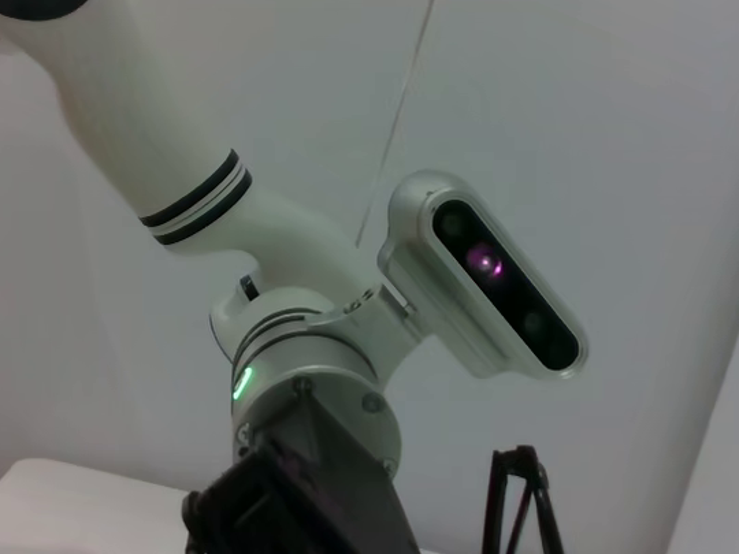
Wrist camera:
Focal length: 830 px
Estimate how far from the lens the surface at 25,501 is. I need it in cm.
60.3cm
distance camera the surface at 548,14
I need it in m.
0.660m
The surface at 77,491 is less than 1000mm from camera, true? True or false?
true
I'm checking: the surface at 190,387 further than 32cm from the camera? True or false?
true
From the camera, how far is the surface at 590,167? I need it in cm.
69.8cm
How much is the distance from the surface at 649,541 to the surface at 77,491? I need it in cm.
52.6cm
